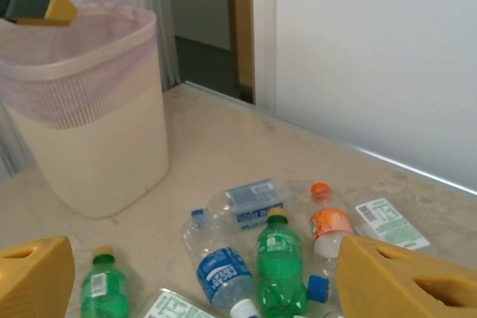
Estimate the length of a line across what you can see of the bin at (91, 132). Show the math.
Real size ≈ 22.8 cm
Edge pixels: (22, 133), (161, 87)
Size in pixels = √((161 - 22)² + (133 - 87)²) = 146 px
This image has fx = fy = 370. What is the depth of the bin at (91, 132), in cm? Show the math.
Distance from the camera = focal length · real size / size in pixels = 370 · 22.8 / 146 = 57.8 cm
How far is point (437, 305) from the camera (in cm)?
6.1
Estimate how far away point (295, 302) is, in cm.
43.9
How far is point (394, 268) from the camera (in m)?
0.072
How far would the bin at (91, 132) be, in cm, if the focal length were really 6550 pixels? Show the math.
Distance from the camera = focal length · real size / size in pixels = 6550 · 22.8 / 146 = 1022.9 cm
